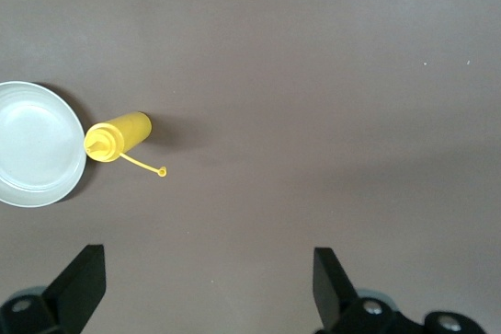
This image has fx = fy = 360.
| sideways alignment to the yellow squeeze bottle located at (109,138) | Left by 0.135 m. |
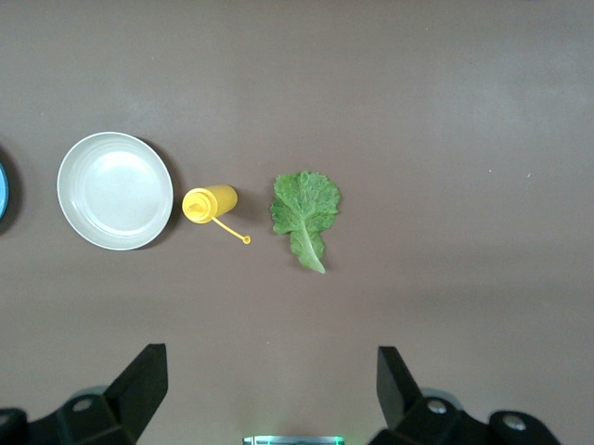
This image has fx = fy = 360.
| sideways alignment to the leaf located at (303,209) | Right by 0.022 m. |
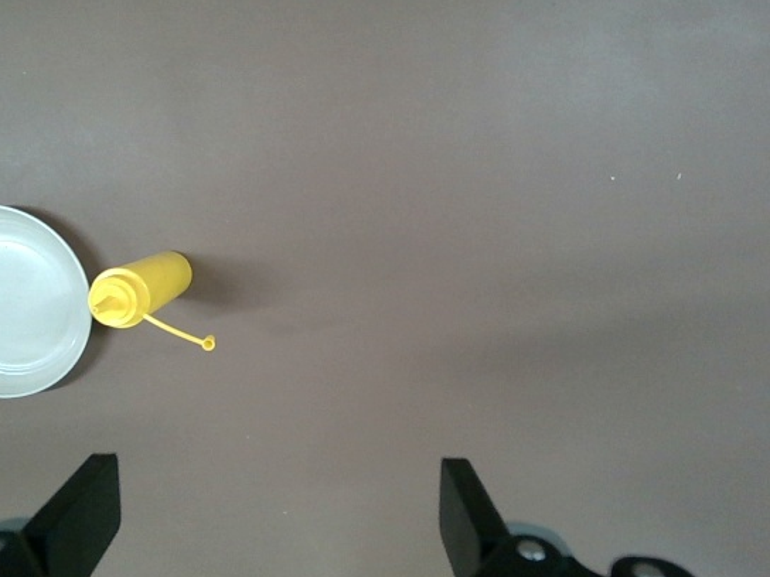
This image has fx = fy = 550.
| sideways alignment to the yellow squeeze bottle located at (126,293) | Left by 0.135 m. |
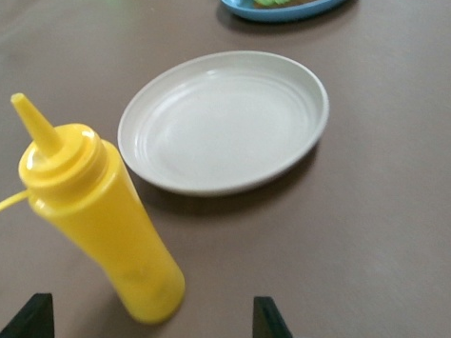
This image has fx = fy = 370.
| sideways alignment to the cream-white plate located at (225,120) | Right by 0.059 m. |
